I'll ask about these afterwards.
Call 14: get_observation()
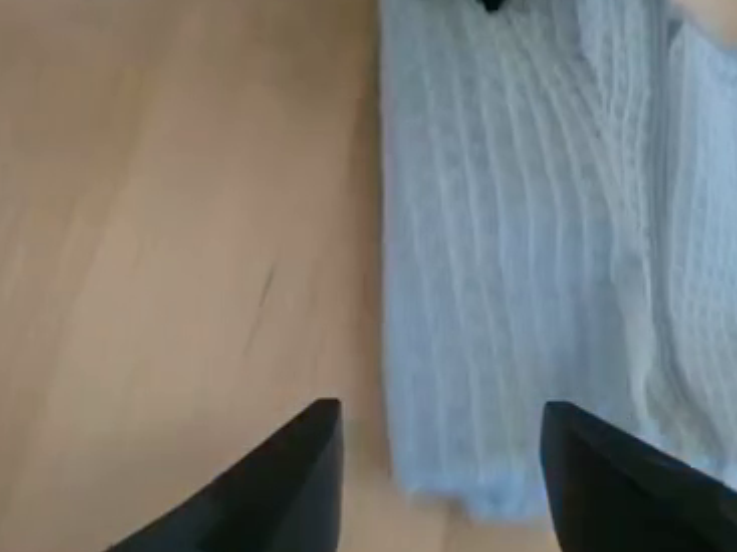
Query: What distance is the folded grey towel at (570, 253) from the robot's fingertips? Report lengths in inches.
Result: 3.6
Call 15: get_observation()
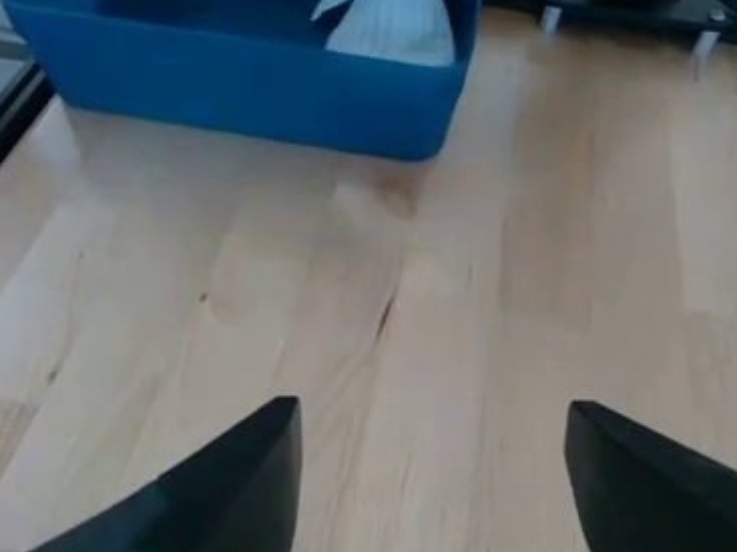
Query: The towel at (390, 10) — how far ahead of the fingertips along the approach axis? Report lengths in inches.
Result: 12.8
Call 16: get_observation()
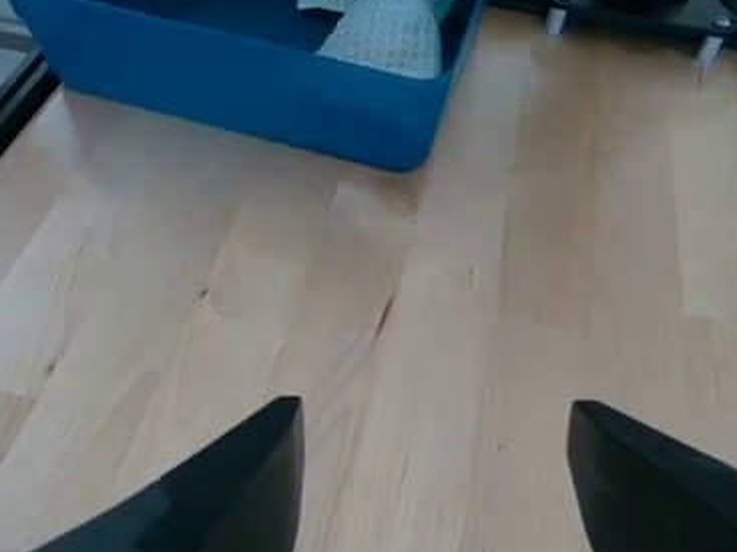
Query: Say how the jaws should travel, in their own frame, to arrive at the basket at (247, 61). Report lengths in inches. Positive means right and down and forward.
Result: [-2.9, -2.6, 10.7]
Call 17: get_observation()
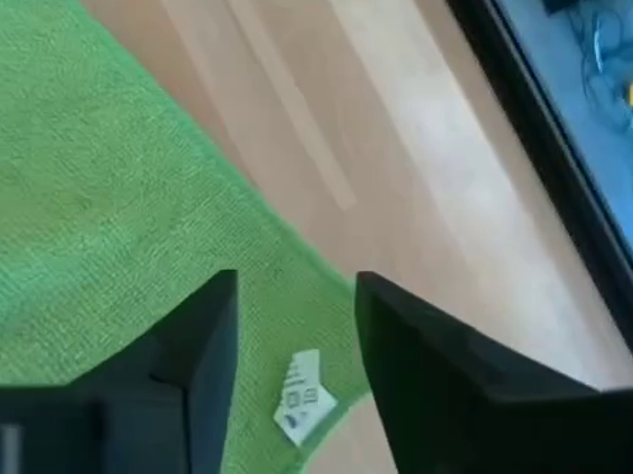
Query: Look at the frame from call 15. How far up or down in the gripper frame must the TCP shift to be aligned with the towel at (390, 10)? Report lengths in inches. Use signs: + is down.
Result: -3.8
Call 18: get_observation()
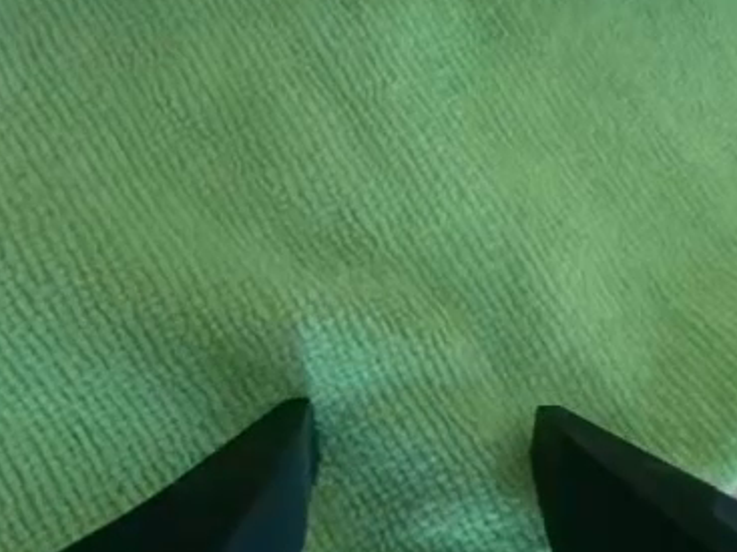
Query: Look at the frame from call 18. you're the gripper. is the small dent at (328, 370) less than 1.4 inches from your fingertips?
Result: yep
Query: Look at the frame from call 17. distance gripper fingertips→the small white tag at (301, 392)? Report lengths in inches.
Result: 3.1
